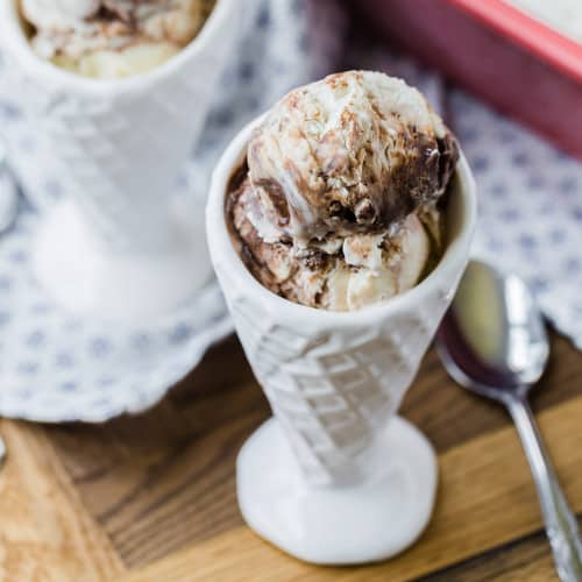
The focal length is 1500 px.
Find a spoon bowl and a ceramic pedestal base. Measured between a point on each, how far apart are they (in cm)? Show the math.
Spoon bowl: pixel (494, 334), depth ≈ 53.7 cm
Ceramic pedestal base: pixel (339, 508), depth ≈ 51.0 cm
Gap in the image plane ≈ 8.1 cm
Depth gap = 53.7 − 51.0 = 2.7 cm
Straight-line distance = √(gap in the image plane² + depth gap²) = √(8.1² + 2.7²) = 8.5 cm
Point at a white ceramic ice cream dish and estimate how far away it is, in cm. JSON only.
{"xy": [335, 400], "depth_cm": 44.4}
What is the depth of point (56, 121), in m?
0.502
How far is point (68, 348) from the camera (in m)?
0.558
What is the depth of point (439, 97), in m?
0.614
